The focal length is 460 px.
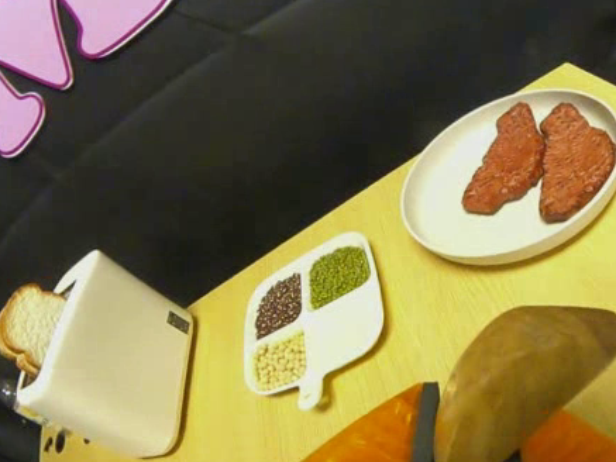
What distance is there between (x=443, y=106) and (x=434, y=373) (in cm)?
45.9

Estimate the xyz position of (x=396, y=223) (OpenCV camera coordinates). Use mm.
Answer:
(85, -8, 427)

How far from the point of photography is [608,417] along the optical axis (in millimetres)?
182

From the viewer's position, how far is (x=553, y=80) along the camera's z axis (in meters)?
0.412

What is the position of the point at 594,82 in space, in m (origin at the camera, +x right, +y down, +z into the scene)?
(0.280, -0.171, 0.365)

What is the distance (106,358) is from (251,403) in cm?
15.8

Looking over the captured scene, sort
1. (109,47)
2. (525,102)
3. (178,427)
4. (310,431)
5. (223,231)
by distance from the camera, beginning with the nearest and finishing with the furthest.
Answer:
(310,431) < (525,102) < (178,427) < (109,47) < (223,231)

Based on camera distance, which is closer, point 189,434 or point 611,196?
point 611,196

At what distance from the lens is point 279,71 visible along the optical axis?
21.70 inches

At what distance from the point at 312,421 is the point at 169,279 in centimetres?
43.2

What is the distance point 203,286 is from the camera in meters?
0.708

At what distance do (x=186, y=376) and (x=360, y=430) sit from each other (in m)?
0.440

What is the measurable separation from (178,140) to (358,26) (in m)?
0.290

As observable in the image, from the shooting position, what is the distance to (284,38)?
1.733 ft

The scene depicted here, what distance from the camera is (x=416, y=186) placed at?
412 millimetres

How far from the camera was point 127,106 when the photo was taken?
54.7cm

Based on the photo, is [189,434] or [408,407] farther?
[189,434]

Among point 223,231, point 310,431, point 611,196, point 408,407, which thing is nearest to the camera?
point 408,407

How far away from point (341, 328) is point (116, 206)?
0.419 metres

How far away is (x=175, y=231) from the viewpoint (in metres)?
0.651

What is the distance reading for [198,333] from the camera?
54.7 cm

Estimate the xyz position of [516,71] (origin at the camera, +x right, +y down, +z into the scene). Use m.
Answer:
(0.299, -0.273, 0.582)

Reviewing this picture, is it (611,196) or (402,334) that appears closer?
(611,196)
